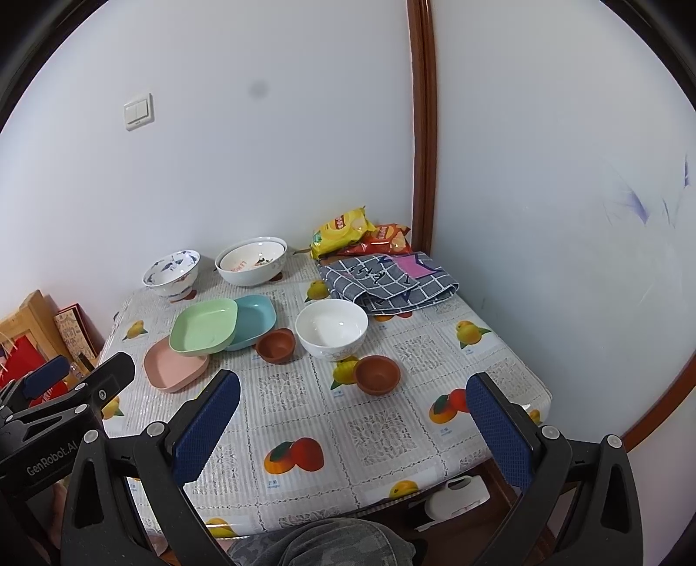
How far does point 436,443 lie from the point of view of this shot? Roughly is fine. about 0.32 m
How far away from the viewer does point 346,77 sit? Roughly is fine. about 0.55 m
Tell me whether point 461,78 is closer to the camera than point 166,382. no
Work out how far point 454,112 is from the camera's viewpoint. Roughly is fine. about 0.56 m
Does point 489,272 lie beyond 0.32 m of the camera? yes
